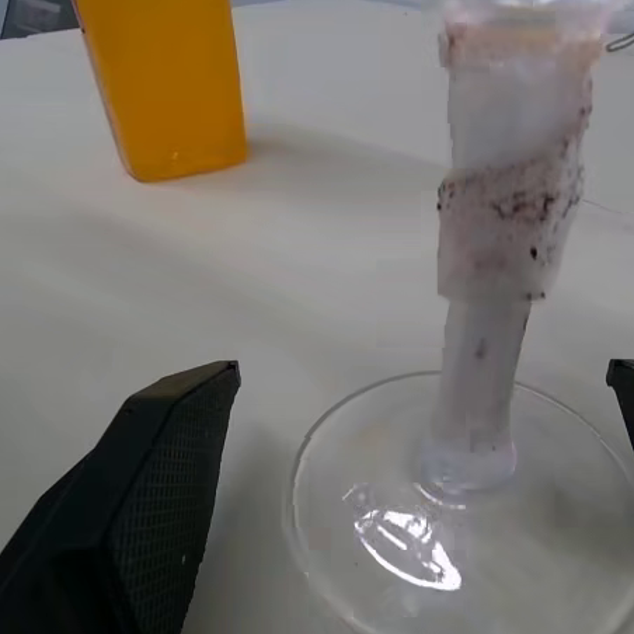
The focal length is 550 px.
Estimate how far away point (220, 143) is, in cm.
24.6
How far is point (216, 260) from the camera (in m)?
0.179
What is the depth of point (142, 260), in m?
0.179
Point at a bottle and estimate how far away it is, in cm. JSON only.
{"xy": [197, 136], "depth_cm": 24.1}
